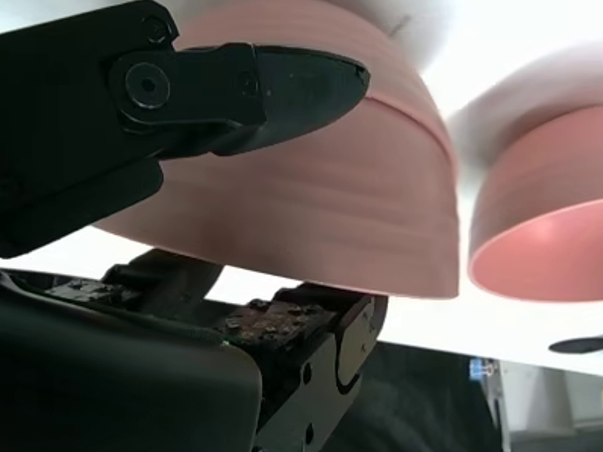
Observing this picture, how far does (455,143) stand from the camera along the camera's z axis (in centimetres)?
27.4

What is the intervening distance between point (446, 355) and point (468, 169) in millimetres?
640

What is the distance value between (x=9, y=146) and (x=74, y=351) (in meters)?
0.027

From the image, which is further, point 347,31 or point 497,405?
point 497,405

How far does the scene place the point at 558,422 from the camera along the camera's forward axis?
1.561 m

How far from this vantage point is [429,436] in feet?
2.763

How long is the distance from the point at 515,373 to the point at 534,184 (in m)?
1.494

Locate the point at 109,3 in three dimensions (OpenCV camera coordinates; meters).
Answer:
(-0.068, -0.079, 0.206)

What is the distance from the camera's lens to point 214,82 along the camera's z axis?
3.69 inches

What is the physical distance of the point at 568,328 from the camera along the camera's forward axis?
20.38 inches

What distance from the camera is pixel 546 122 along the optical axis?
256 millimetres

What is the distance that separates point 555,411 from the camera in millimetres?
1569

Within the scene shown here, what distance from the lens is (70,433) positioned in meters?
0.063

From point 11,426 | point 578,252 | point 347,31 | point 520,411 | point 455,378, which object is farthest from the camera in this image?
point 520,411

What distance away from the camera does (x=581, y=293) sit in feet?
0.945

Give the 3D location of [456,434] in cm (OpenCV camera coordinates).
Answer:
(21.9, 29.5, 86.0)

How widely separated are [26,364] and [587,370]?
678mm

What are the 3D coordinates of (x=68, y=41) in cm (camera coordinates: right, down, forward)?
(-3.1, -2.5, 7.8)

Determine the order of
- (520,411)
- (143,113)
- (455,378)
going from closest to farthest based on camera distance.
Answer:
(143,113) < (455,378) < (520,411)

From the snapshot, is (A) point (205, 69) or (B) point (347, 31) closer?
(A) point (205, 69)

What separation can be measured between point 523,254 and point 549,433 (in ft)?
4.851

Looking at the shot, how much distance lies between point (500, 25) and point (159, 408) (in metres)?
0.187

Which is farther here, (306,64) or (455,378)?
(455,378)
